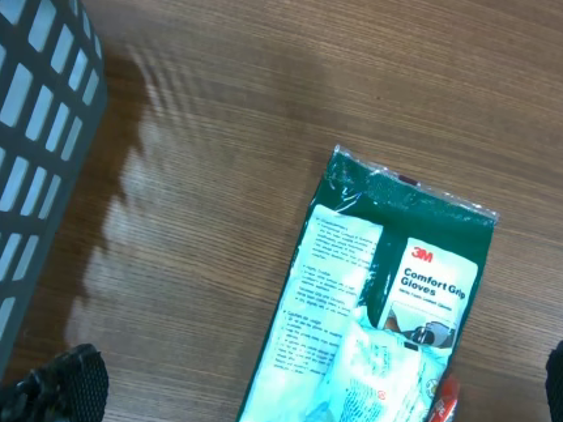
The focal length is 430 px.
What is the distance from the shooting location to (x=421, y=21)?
33.6cm

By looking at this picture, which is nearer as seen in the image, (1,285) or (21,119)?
(21,119)

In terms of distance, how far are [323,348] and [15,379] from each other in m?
0.202

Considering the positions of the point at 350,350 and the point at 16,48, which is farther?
the point at 350,350

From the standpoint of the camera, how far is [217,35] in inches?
12.97

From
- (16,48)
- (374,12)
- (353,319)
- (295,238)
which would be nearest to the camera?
(16,48)

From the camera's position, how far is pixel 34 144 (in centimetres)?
22.4

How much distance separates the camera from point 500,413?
29.5cm

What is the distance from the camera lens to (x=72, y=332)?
29.8 centimetres

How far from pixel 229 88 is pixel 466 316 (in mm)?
244

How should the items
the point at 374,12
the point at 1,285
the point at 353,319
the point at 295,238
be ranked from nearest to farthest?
the point at 1,285, the point at 353,319, the point at 295,238, the point at 374,12

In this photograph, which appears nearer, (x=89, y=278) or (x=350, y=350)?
(x=350, y=350)

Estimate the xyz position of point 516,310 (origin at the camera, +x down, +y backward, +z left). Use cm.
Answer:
(7.6, -30.6, -18.1)

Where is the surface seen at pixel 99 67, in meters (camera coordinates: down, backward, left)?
(-0.088, -0.273, 0.110)

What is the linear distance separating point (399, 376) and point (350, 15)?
0.891 ft

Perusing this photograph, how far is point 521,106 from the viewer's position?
0.329 metres

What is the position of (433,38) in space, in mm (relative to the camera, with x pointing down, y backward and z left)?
(-141, -335, -124)

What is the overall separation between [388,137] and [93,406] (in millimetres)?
277

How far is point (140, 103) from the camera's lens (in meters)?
0.321

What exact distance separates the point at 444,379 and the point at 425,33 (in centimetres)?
26.9

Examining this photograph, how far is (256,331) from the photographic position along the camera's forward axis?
0.300 metres

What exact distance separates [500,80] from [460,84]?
0.118 ft

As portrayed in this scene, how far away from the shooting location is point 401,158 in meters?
0.320
